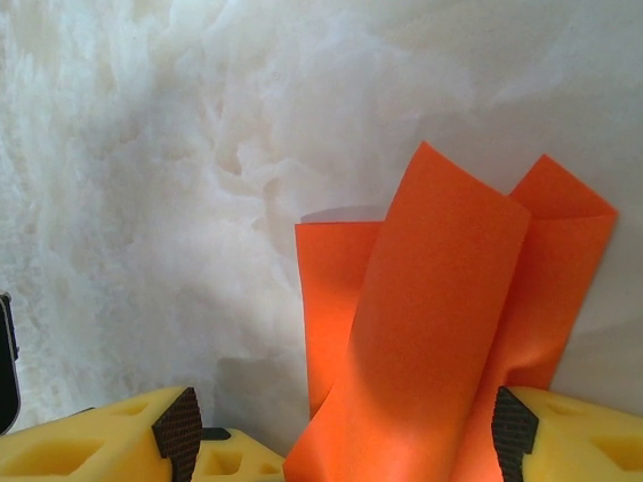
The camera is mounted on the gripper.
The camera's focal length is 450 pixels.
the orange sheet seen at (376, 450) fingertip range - 1.1 centimetres
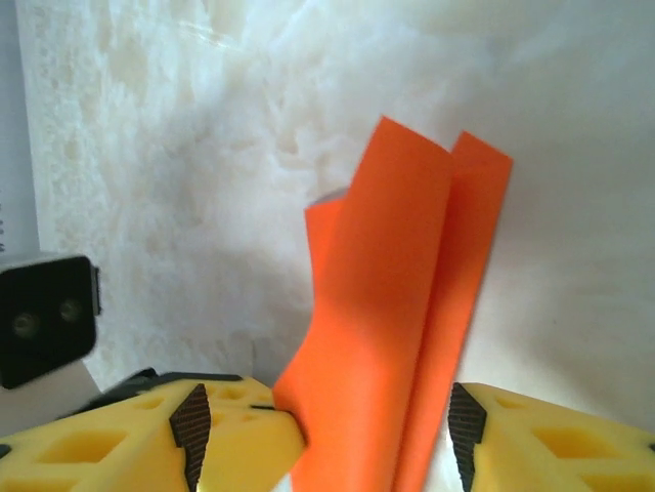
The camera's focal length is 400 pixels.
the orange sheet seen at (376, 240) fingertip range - 4.1 centimetres
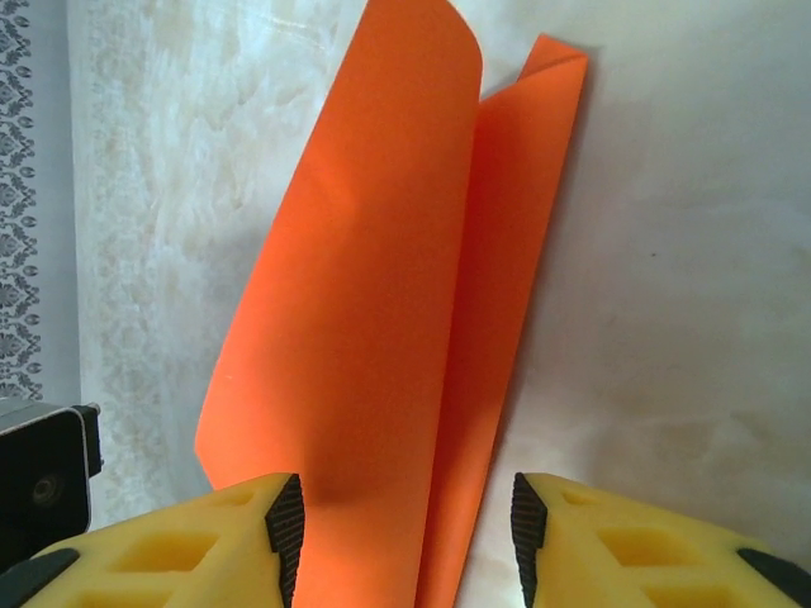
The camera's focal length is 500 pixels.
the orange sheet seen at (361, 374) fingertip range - 2.6 centimetres
